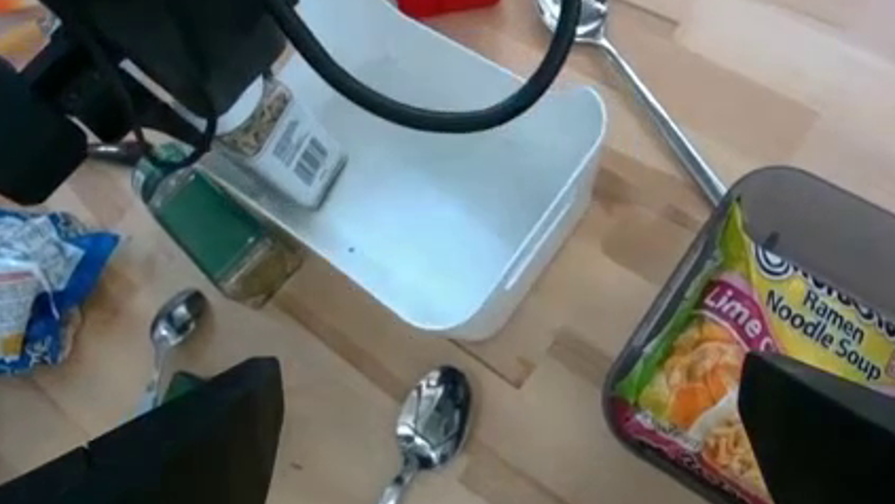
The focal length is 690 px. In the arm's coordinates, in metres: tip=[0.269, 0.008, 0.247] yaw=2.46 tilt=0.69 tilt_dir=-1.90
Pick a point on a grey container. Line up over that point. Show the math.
Grey container: pixel (889, 259)
Where the gripper would land: (616, 446)
Gap right in the picture ≈ 0.112 m
Gap up in the picture ≈ 0.070 m
Picture right, in the arm's axes = (cos(yaw), sin(yaw)) = (cos(2.46), sin(2.46)) = (-0.777, 0.630)
Picture up, in the arm's axes = (-sin(yaw), cos(yaw)) = (-0.630, -0.777)
Move = gap right × picture right + gap up × picture up = 0.112 × (-0.777, 0.630) + 0.070 × (-0.630, -0.777) = (-0.131, 0.016) m
Target = tip + move = (0.269, 0.008) + (-0.131, 0.016) = (0.138, 0.024) m
Length of the move = √((-0.131)² + 0.016²) = 0.132 m
Lined up already (within 0.02 m)? 0.132 ≥ 0.02, so no
